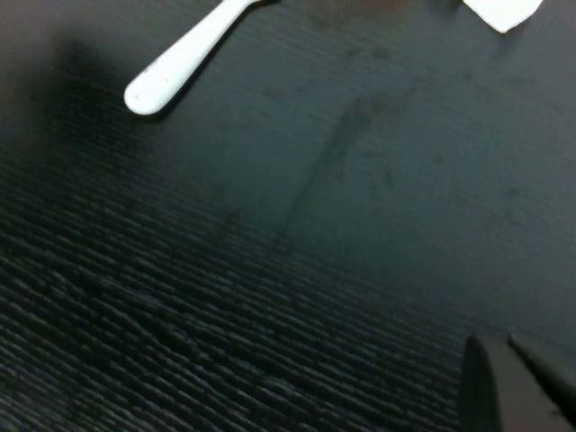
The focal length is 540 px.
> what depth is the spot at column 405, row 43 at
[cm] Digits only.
30.7
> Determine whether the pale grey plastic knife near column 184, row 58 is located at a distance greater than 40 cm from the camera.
no
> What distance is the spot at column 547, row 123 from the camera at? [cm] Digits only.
29.0
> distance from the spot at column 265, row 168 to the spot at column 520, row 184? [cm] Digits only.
12.9
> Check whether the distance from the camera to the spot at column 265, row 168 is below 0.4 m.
yes
